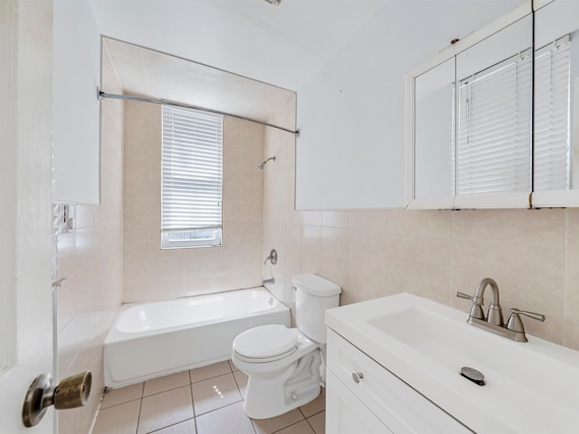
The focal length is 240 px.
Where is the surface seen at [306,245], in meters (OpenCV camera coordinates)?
(0.14, 0.24, 2.00)

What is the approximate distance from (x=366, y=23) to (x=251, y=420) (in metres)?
2.50

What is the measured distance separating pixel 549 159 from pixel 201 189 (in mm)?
2621

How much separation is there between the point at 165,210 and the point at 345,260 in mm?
1938

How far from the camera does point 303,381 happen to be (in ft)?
5.46

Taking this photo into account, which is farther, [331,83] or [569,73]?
[331,83]

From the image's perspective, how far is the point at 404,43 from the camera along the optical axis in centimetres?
123

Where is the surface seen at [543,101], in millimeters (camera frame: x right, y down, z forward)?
(802, -365, 757)

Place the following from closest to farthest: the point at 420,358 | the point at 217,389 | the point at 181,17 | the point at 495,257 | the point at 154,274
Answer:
the point at 420,358, the point at 495,257, the point at 181,17, the point at 217,389, the point at 154,274

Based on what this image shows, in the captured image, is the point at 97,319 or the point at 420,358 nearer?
the point at 420,358

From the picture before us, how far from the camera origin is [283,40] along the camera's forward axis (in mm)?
1557

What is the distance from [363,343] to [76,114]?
1638 millimetres

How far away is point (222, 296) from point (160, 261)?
0.74 m

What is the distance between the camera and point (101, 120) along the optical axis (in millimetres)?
1598

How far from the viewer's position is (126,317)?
6.91 feet

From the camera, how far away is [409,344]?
0.99 metres

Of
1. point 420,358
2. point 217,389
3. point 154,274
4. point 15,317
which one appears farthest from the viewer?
point 154,274

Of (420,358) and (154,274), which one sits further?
(154,274)

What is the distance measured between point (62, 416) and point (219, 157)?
2.31 m

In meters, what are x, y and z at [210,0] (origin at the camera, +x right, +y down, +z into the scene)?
(-0.42, -1.16, 1.28)

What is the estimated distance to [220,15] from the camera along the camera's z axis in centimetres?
137

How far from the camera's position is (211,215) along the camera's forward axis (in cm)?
271

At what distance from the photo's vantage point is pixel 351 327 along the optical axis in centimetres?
87
